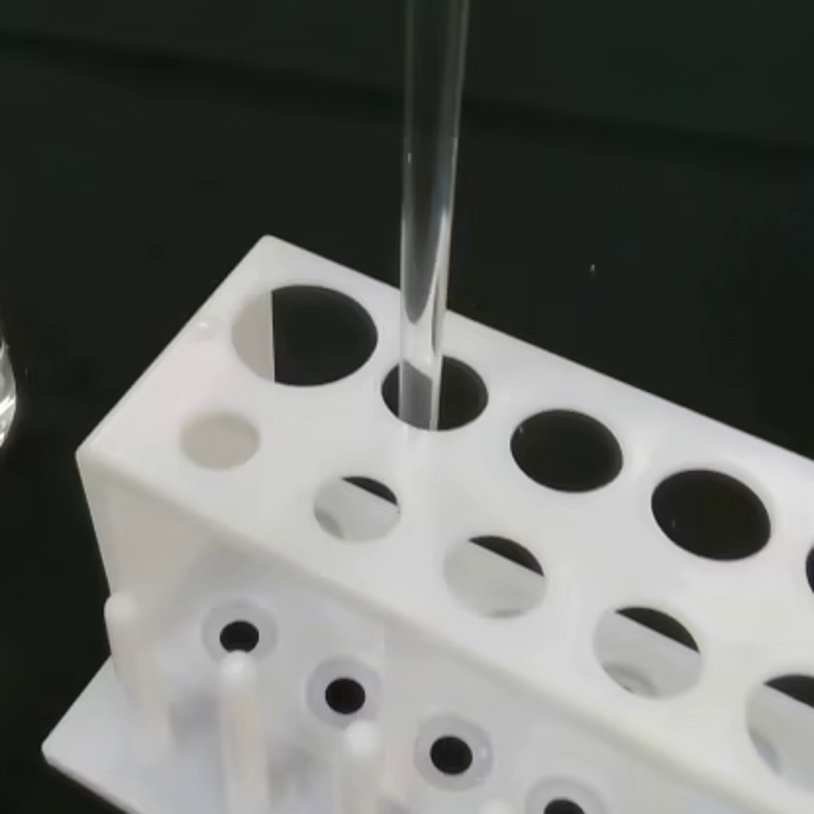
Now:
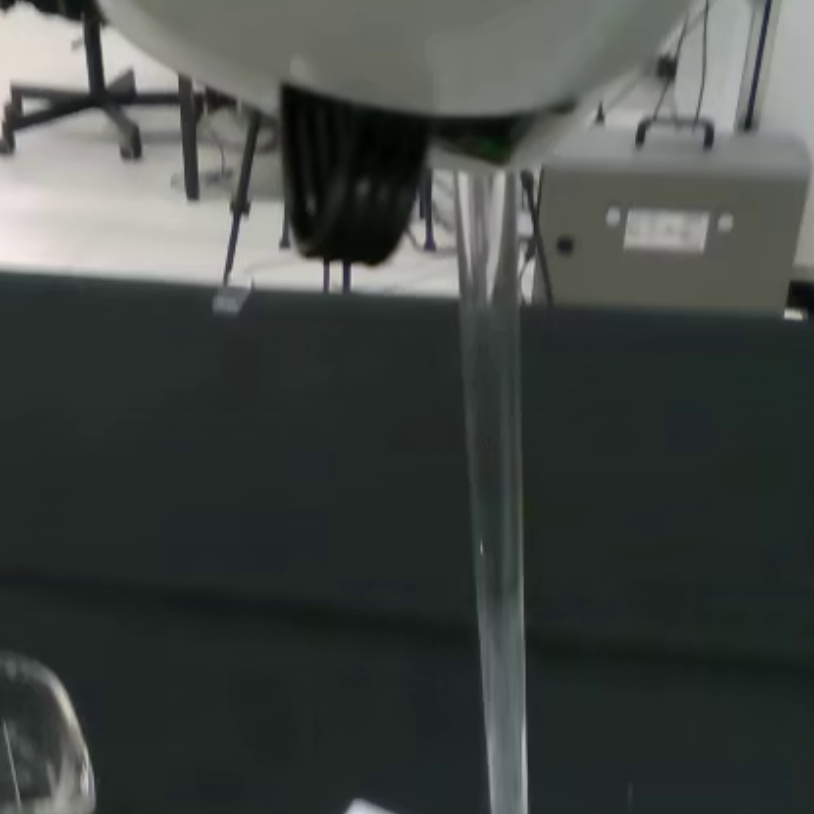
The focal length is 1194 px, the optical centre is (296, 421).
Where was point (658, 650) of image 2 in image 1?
[635, 125]
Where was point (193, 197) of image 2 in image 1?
out of view
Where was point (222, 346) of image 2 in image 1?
out of view
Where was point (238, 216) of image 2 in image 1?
out of view
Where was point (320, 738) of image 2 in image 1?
[256, 203]
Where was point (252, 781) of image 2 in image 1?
[179, 243]
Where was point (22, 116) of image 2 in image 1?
out of view
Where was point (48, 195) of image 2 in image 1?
out of view
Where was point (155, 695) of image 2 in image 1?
[79, 153]
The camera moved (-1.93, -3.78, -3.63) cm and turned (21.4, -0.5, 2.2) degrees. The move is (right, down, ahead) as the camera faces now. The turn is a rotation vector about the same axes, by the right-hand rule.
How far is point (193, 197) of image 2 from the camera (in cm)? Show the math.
Match in image 1: out of view, so can't triangulate
Estimated depth: about 311.8 cm
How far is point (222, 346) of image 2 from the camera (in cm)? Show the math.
Match in image 1: out of view, so can't triangulate
Estimated depth: about 73.9 cm
